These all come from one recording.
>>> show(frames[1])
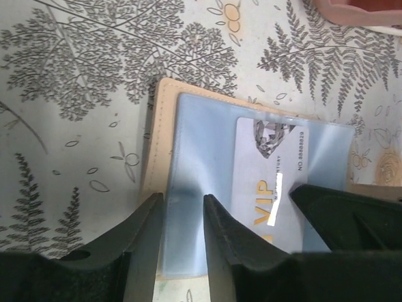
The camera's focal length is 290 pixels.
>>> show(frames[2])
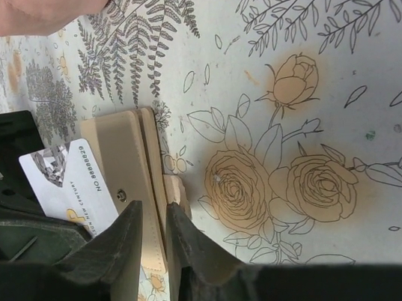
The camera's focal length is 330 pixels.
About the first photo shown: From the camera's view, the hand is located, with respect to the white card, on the left.
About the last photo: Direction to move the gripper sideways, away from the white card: right.
